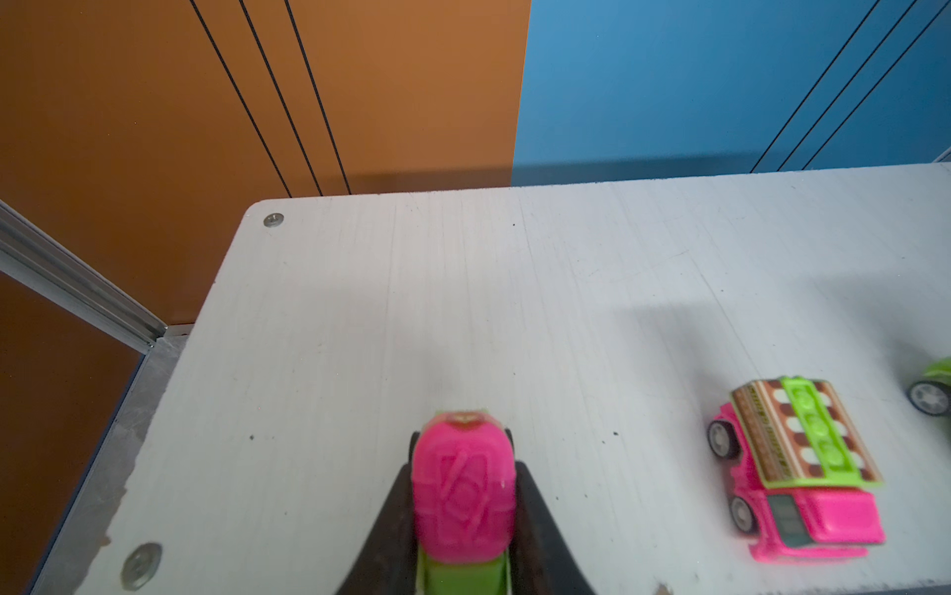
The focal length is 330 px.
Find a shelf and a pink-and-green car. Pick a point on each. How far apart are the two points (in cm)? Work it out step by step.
Shelf: at (565, 288), depth ≈ 17.5 cm
Pink-and-green car: at (464, 499), depth ≈ 7.1 cm
Difference in the image plane ≈ 6.8 cm
Depth difference = 17.5 - 7.1 = 10.4 cm
Straight-line distance = √(difference in the image plane² + depth difference²) = √(6.8² + 10.4²) = 12.4 cm
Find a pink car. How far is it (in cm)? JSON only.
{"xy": [798, 469], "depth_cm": 9.7}
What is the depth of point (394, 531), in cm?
6.6
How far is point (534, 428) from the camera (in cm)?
13.6
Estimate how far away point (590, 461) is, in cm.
12.9
